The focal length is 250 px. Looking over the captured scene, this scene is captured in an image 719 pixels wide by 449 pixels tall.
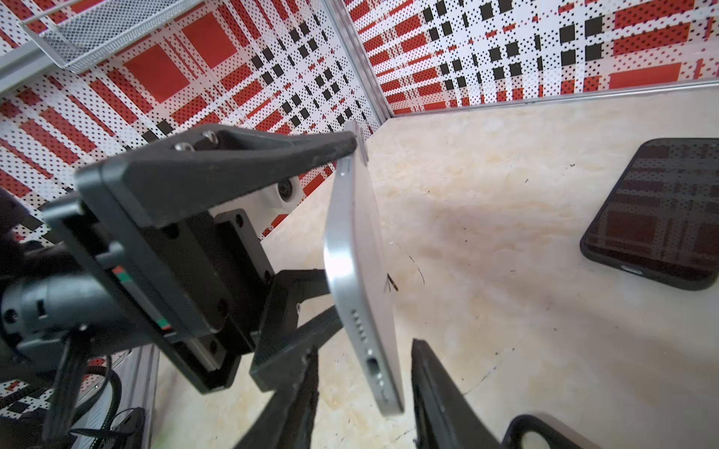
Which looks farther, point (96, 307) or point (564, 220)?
point (564, 220)

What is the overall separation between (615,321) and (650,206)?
0.345 feet

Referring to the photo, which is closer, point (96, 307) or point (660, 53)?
point (96, 307)

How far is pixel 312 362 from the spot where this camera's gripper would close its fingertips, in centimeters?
2.0

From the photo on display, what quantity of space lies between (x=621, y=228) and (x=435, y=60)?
1.559ft

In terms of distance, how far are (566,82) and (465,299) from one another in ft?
1.337

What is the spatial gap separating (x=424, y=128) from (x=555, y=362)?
457 millimetres

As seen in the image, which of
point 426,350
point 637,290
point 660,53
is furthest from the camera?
point 660,53

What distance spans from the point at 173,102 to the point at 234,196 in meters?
0.554

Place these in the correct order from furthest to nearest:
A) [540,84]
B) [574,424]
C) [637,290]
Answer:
[540,84] > [637,290] > [574,424]

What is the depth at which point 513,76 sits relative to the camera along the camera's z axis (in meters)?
0.468

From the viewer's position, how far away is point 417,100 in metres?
0.654

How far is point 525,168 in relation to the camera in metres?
0.326

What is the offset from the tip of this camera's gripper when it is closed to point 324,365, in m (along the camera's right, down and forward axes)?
(-0.043, 0.101, 0.183)

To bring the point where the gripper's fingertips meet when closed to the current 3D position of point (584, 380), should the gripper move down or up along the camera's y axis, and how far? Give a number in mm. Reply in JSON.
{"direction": "down", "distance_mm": 53}

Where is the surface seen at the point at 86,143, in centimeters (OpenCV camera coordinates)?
(-48.2, -12.3, 43.5)

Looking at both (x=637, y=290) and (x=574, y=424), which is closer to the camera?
(x=574, y=424)

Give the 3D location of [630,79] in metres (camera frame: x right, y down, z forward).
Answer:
(0.383, -0.189, 0.361)

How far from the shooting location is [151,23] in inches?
15.85

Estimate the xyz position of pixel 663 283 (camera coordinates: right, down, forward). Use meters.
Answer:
(0.218, 0.045, 0.183)

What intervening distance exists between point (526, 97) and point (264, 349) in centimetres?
56.7

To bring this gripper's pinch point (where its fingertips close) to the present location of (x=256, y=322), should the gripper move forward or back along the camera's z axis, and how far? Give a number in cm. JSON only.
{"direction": "forward", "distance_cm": 3.9}

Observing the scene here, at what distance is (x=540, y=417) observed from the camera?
0.556ft

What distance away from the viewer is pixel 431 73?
1.884ft

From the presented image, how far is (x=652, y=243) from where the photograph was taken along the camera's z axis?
0.197 metres

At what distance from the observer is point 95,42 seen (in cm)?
39.1

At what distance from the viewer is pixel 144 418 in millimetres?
357
